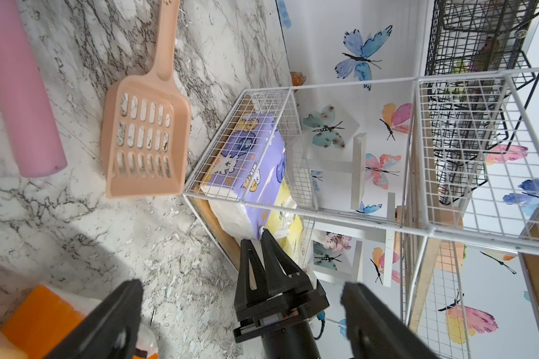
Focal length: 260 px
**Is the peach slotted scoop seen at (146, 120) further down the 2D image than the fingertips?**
no

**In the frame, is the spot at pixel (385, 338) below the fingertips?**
yes

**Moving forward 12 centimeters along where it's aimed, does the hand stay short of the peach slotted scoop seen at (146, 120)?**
yes

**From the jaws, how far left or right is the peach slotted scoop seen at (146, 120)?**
left: 0.093 meters

